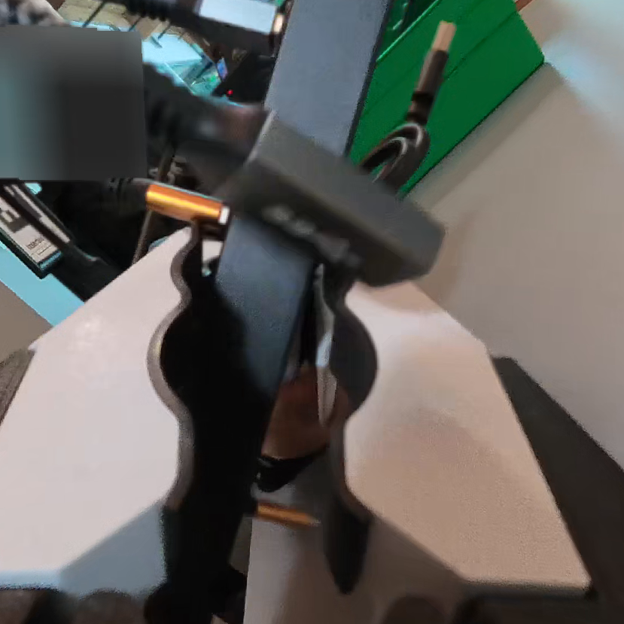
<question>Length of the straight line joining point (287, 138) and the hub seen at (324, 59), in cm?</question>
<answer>Roughly 2.9 centimeters in a straight line.</answer>
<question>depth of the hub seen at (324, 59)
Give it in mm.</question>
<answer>I'd estimate 111 millimeters.</answer>
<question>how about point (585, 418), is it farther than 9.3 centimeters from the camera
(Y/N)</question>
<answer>Y.</answer>
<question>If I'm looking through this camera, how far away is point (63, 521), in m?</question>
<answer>Roughly 0.067 meters from the viewpoint.</answer>
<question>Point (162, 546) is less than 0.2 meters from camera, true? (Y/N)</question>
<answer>Y.</answer>
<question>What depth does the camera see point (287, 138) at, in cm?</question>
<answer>Approximately 9.1 centimeters.</answer>
